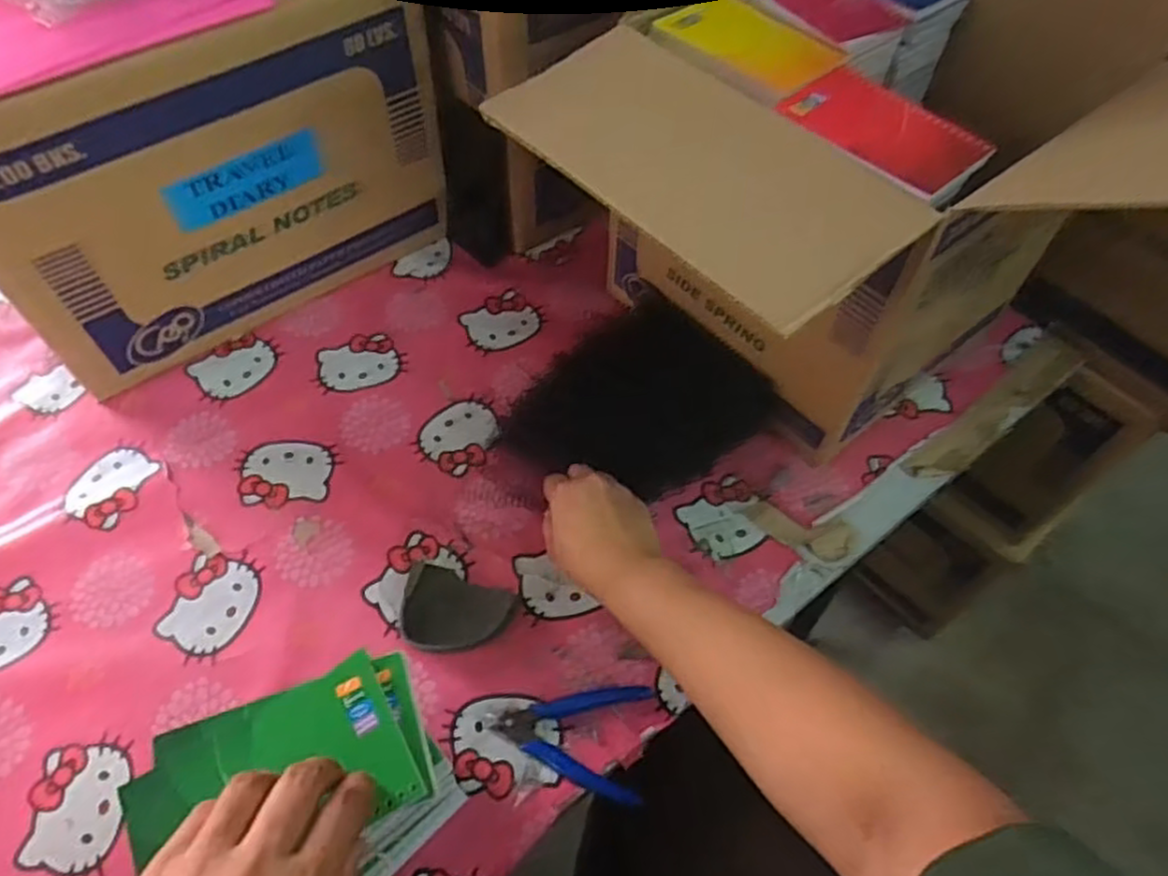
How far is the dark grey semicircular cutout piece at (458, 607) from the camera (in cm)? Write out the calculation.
Opposite edges: (401, 606), (518, 606)
Actual span across the view: about 9.5 cm
Span in the image = 518 - 401 = 117 px
Focal length: about 740 px
Depth = focal length * actual span / span in the image = 740 * 9.5 / 117 = 60.1 cm
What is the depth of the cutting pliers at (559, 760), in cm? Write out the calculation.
Opposite edges: (492, 725), (640, 802)
Actual span across the view: about 12.5 cm
Span in the image = sqrt((640 - 492)^2 + (802 - 725)^2) = 167 px
Depth = focal length * actual span / span in the image = 740 * 12.5 / 167 = 55.4 cm
